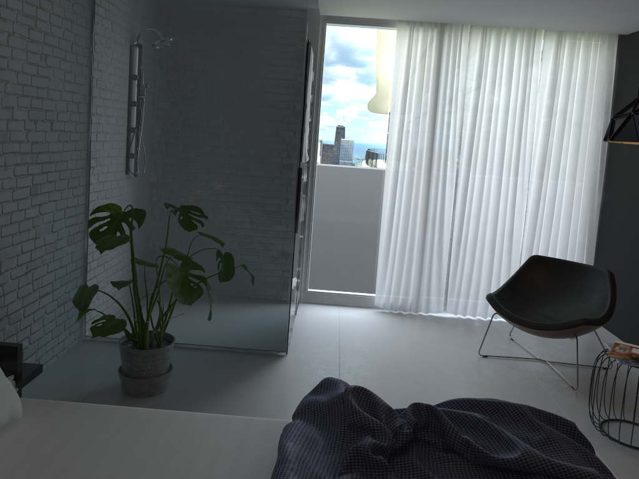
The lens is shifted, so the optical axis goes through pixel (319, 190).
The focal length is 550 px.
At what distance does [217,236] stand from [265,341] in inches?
31.0

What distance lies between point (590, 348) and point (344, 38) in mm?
3195

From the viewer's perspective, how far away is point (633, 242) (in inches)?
163

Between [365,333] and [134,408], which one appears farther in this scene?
[365,333]

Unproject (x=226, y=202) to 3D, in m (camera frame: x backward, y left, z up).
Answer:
(-3.64, 0.61, -0.08)

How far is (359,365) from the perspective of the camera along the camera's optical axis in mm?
3642

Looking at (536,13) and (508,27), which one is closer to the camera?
(536,13)

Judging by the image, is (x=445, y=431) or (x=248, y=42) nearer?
(x=445, y=431)

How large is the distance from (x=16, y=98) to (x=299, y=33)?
1674 millimetres

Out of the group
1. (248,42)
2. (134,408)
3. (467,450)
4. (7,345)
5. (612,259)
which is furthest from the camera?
(612,259)

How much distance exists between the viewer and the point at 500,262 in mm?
4748

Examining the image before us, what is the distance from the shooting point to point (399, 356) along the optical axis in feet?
12.6

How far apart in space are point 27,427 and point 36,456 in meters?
0.19

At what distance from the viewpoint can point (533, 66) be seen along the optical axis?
182 inches

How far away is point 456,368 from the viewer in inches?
146

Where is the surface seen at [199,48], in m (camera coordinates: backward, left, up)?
(-3.55, 0.77, 0.91)

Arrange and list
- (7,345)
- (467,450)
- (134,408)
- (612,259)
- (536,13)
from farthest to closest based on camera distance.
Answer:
1. (612,259)
2. (536,13)
3. (7,345)
4. (134,408)
5. (467,450)

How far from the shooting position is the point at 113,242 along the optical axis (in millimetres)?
2679

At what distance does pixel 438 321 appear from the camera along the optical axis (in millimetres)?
4667

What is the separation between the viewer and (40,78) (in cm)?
300

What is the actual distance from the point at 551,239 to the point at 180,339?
3169 mm

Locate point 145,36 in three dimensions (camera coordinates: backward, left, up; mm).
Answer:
(-3557, 1126, 993)

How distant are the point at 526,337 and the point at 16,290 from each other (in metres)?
3.66
